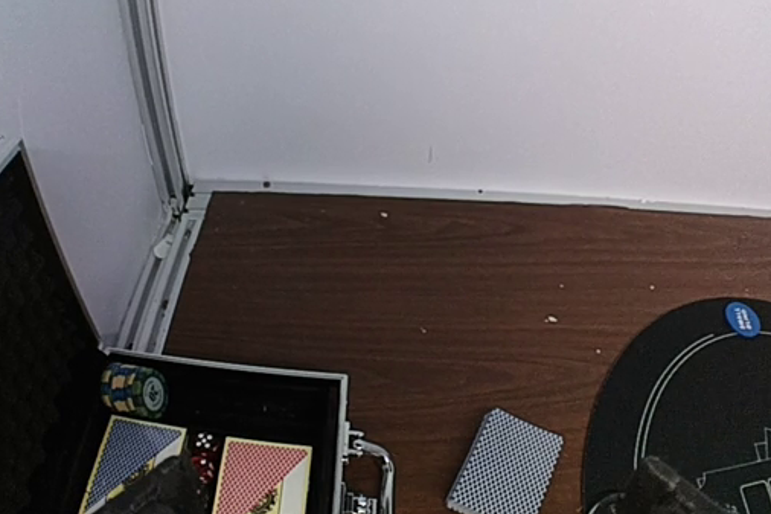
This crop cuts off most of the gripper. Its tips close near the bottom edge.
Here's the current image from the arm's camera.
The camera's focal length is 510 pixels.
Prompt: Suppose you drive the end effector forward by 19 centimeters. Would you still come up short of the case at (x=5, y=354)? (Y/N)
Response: N

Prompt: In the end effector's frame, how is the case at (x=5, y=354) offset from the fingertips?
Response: Left by 24.9 centimeters, down by 8.4 centimeters and forward by 12.3 centimeters

